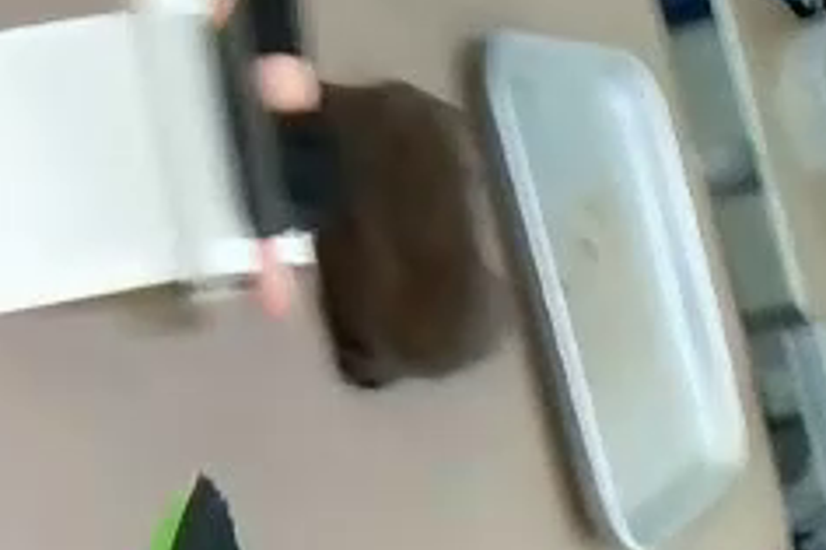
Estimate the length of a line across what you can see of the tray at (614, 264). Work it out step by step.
Real size ≈ 36.6 cm
Edge pixels: (556, 40), (684, 528)
Size in the image = √((684 − 556)² + (528 − 40)²) = 505 px
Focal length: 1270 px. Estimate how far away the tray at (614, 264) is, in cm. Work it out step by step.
Depth = focal length × real size ÷ size in the image = 1270 × 36.6 ÷ 505 = 92.0 cm
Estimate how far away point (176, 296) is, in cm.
53.2
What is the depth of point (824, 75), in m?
2.613
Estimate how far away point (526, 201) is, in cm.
80.5
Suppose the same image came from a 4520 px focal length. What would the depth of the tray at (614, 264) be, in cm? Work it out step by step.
Depth = focal length × real size ÷ size in the image = 4520 × 36.6 ÷ 505 = 327.6 cm
